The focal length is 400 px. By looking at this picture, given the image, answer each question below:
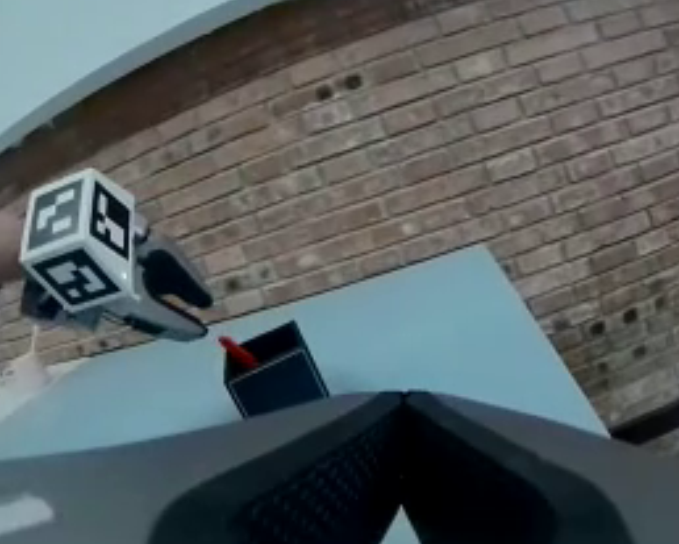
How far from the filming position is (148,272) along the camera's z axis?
397 millimetres

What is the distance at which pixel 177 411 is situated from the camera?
0.615m

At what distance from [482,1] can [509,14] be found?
0.210 ft

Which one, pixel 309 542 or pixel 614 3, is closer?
pixel 309 542

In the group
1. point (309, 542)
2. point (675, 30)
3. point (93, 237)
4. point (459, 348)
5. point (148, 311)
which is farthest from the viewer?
point (675, 30)

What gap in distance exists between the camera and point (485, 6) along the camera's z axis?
0.680 metres

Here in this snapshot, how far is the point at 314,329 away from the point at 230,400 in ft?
0.681

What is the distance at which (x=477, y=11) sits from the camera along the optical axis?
68.7cm

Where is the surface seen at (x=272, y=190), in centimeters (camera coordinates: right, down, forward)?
(-15.4, -18.1, 89.3)

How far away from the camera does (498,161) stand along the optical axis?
0.777 meters

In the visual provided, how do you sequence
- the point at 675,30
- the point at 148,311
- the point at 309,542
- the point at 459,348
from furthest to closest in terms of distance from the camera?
the point at 675,30
the point at 459,348
the point at 148,311
the point at 309,542

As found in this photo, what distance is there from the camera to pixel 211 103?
0.859m

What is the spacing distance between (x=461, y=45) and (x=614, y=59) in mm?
350

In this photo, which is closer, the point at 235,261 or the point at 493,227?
the point at 493,227

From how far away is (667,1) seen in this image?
1.893ft

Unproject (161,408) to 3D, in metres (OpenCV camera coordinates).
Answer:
(-0.291, 0.227, 0.643)

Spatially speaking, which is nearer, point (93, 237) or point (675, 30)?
point (93, 237)

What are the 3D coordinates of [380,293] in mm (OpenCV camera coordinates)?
(80, 43, 793)

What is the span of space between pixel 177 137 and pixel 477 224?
0.727 m

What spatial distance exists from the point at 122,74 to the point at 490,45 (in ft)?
2.769

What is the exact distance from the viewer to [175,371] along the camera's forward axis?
0.789 m

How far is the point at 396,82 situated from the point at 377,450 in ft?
2.650

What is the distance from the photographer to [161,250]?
392 millimetres
